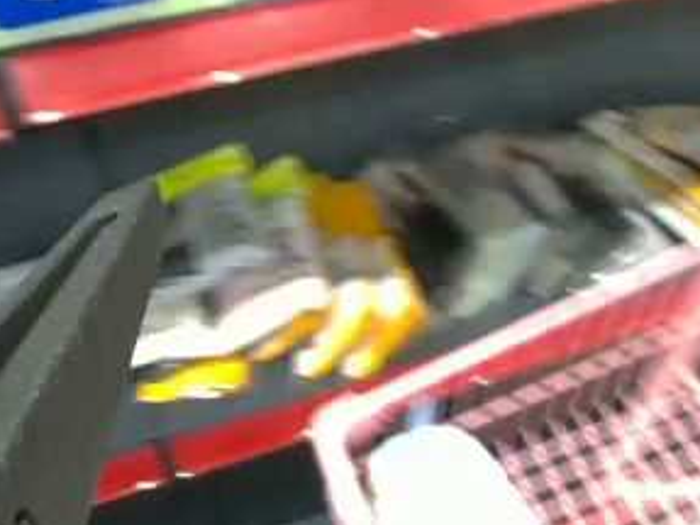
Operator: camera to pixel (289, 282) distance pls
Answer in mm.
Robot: 807 millimetres
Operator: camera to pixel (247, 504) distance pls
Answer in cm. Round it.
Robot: 113 centimetres
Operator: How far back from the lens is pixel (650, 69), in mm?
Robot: 966 millimetres
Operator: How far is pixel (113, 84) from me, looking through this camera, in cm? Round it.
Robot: 50 centimetres
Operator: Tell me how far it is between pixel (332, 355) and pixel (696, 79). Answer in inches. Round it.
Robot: 23 inches
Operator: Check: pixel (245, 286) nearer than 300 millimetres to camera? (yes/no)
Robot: no
